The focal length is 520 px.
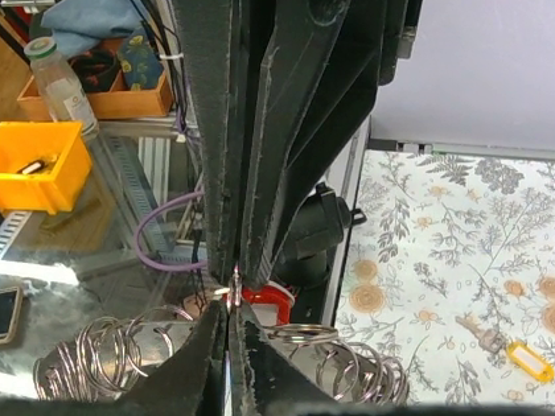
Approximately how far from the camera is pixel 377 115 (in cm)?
81.2

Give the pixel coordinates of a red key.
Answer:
(262,299)

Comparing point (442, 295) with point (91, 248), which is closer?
point (442, 295)

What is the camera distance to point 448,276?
0.612 m

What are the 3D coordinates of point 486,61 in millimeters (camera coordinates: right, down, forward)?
(272, -190, 712)

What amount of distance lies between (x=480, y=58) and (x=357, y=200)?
24.3 centimetres

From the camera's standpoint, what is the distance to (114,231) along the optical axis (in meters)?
0.709

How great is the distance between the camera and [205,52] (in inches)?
5.01

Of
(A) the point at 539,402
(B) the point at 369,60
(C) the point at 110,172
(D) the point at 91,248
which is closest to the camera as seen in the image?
(B) the point at 369,60

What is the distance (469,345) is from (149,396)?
1.762 ft

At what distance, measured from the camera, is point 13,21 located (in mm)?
1538

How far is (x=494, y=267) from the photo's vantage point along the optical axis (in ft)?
2.017

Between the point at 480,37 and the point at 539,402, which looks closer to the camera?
the point at 539,402

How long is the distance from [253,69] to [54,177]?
628mm

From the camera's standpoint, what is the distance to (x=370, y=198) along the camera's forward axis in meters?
0.704

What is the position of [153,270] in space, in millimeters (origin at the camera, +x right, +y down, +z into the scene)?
(-160, 80, 656)

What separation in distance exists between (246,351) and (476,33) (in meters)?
0.689

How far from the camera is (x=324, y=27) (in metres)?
0.119
